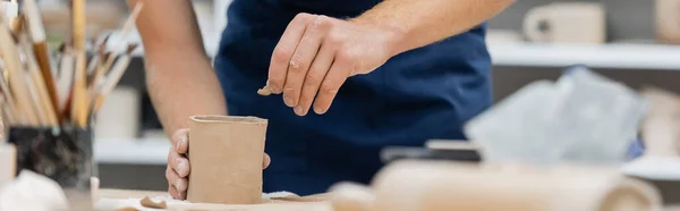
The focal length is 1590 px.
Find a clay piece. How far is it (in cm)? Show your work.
Pixel: (226, 159)
Opposite edges: (222, 203), (230, 117)
Size in pixels = √((230 − 222)² + (203 − 117)²) = 86 px
Physical size ≈ 11.6 cm
Distance = focal length × physical size / size in pixels = 1590 × 11.6 / 86 = 214.5 cm
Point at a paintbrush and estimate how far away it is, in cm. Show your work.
Pixel: (39, 85)
Opposite edges: (22, 36), (52, 125)
Size in pixels = √((52 − 22)² + (125 − 36)²) = 94 px
Physical size ≈ 11.0 cm
Distance = focal length × physical size / size in pixels = 1590 × 11.0 / 94 = 186.1 cm
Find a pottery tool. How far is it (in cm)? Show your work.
Pixel: (112, 77)
Opposite edges: (92, 112), (135, 44)
Size in pixels = √((135 − 92)² + (112 − 44)²) = 80 px
Physical size ≈ 9.8 cm
Distance = focal length × physical size / size in pixels = 1590 × 9.8 / 80 = 194.8 cm
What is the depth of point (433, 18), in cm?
240.8
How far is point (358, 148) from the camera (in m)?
2.705
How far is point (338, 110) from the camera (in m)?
2.718
